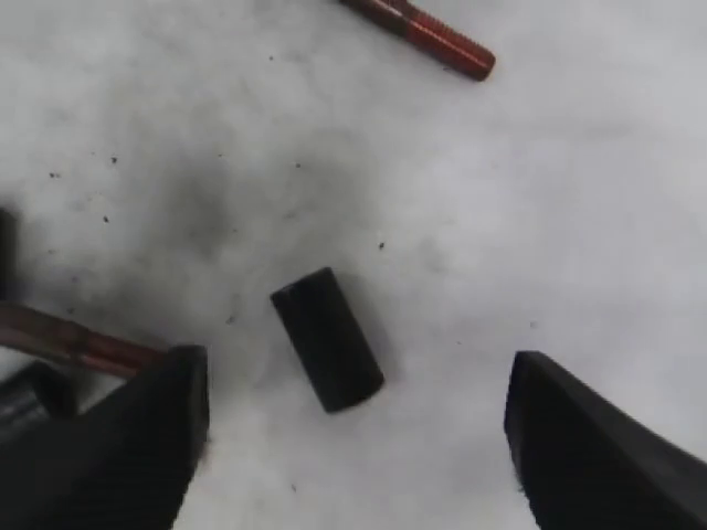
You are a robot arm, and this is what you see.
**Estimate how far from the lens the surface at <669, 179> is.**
roughly 6.7 inches

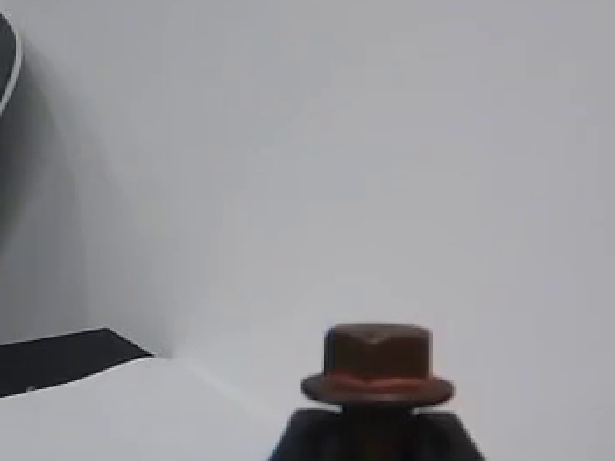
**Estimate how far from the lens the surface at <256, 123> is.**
roughly 28.9 inches

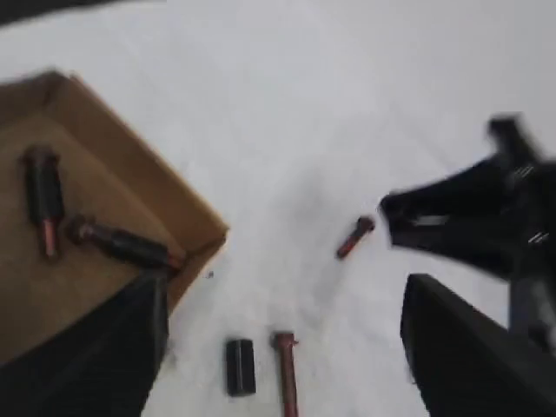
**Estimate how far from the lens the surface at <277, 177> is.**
roughly 16.9 inches

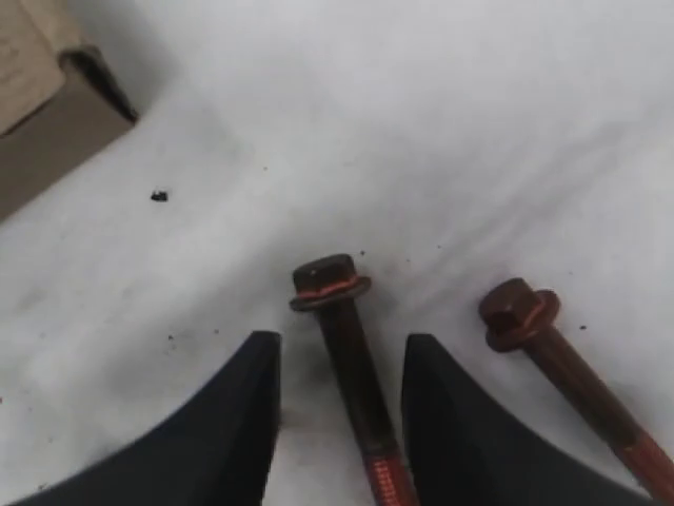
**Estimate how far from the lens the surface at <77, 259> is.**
roughly 5.2 inches

